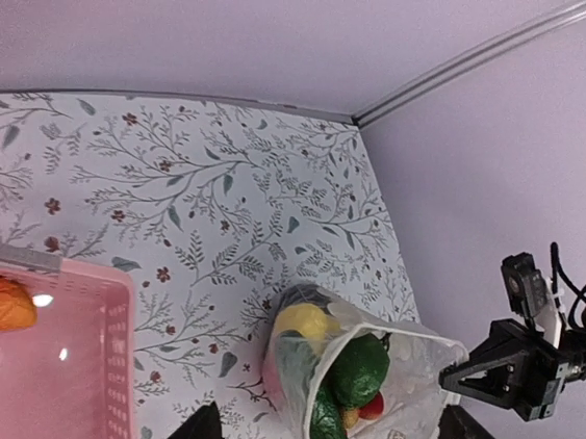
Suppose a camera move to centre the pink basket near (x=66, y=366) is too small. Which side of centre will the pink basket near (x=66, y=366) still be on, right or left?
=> left
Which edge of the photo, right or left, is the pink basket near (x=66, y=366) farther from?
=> right
